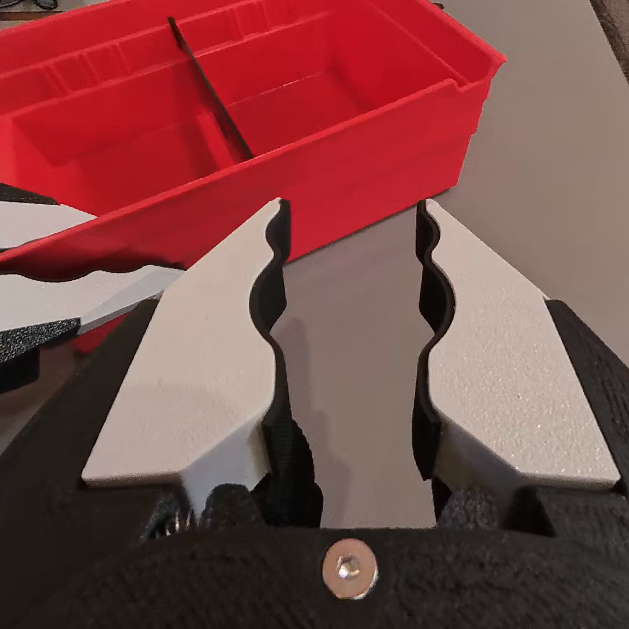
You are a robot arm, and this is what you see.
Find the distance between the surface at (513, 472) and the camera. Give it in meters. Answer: Maybe 0.065 m.
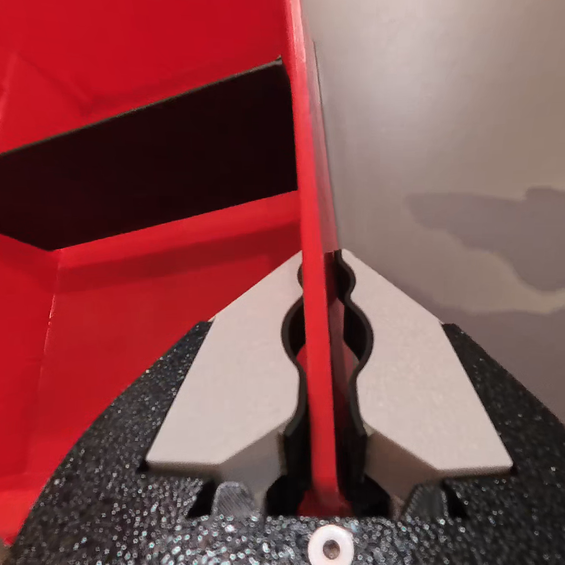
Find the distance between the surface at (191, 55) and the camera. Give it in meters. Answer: Maybe 0.271 m.
